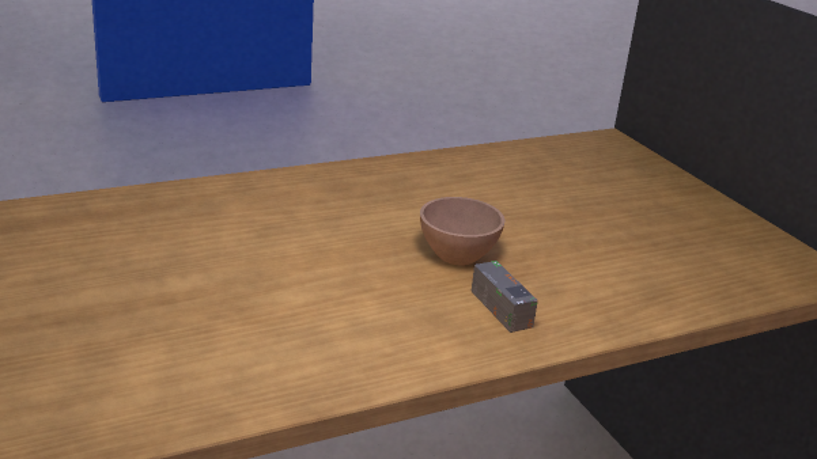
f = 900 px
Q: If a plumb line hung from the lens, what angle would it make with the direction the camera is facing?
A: approximately 61°
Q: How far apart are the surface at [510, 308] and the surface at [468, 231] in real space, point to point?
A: approximately 20 cm
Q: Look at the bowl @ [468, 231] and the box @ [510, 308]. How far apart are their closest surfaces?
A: approximately 3 cm
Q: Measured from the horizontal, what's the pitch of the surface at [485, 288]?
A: approximately 89°
